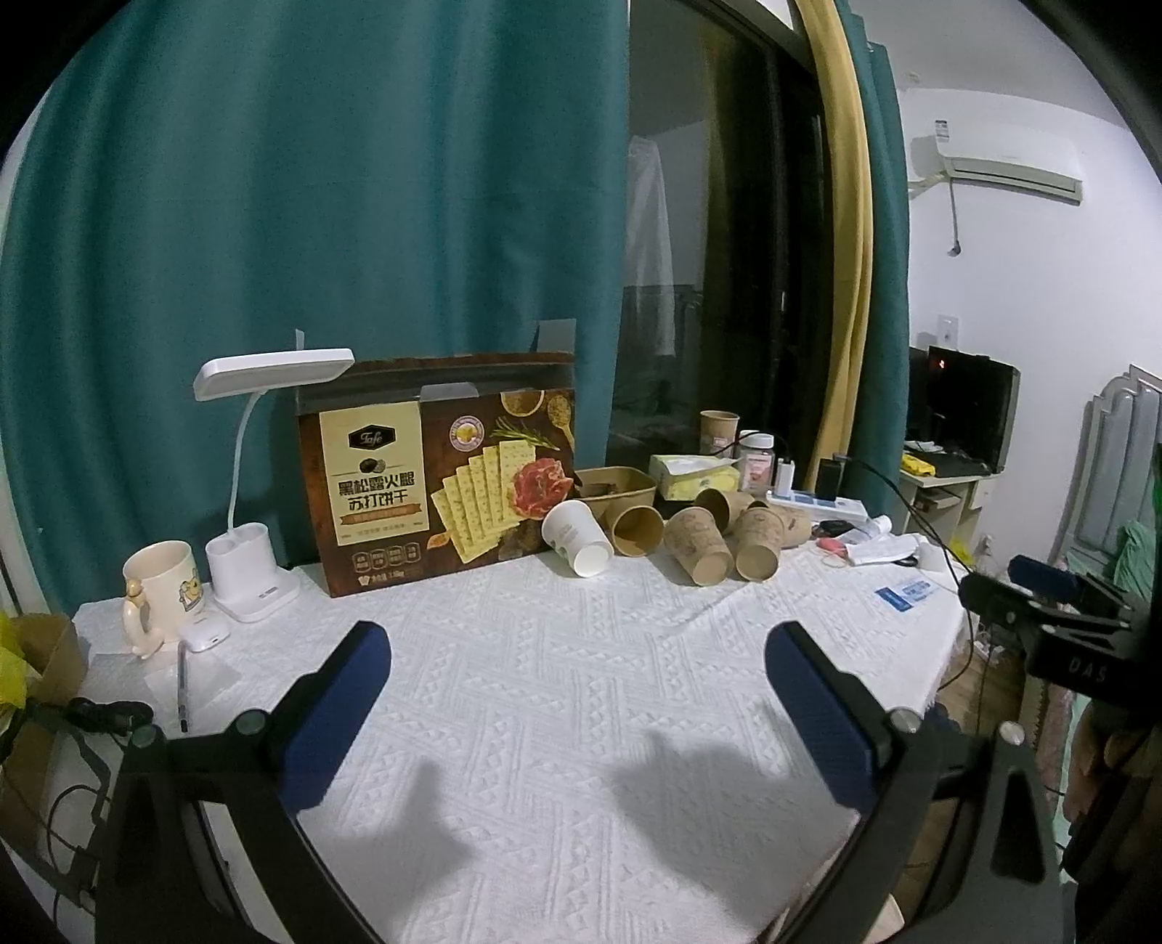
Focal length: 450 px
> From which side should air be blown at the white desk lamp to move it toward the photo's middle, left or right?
left
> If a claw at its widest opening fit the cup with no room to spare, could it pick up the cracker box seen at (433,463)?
no
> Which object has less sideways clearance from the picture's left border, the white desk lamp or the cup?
the white desk lamp
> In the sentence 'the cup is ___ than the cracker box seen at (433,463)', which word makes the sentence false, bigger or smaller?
bigger
